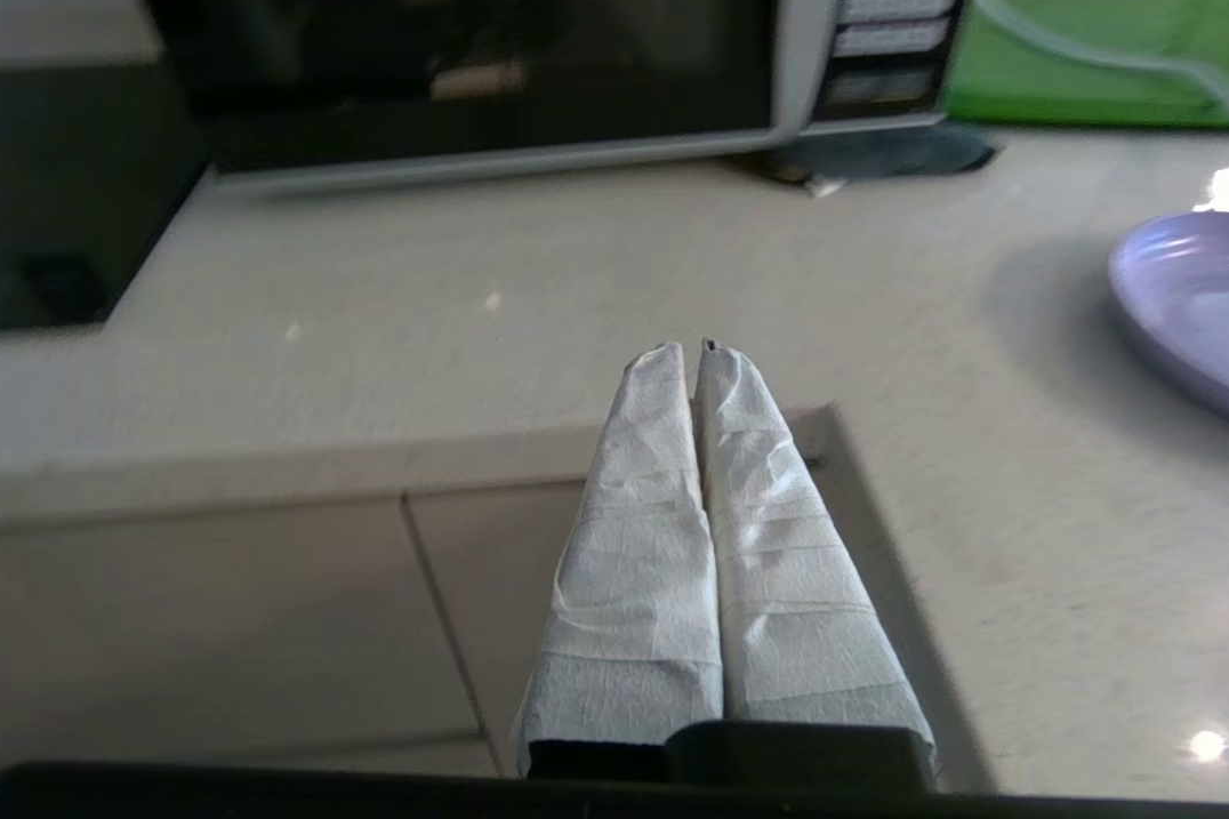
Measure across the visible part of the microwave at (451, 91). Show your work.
Physical size ≈ 46.3 cm
Edge pixels: (183, 91), (941, 91)
Size in pixels = 941 − 183 = 758 px
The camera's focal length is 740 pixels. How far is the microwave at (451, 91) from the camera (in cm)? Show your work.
Depth = focal length × physical size / size in pixels = 740 × 46.3 / 758 = 45.2 cm
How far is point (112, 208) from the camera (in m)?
0.50
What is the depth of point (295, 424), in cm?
35.8
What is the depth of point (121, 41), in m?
0.75
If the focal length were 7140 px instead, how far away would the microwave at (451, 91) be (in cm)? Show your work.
Depth = focal length × physical size / size in pixels = 7140 × 46.3 / 758 = 436.1 cm
